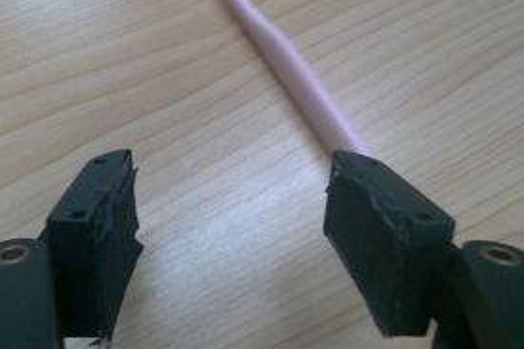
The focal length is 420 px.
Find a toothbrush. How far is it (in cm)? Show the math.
Location: (300, 79)
Endpoints: (270, 66), (297, 47)
Apparent span = √((297 - 270)² + (66 - 47)²) = 33 px
Real span ≈ 1.3 cm
Distance = focal length · real span / apparent span = 420 · 1.3 / 33 = 16.5 cm
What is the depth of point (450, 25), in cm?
17.6
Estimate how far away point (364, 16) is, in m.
0.176
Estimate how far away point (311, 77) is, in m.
0.154
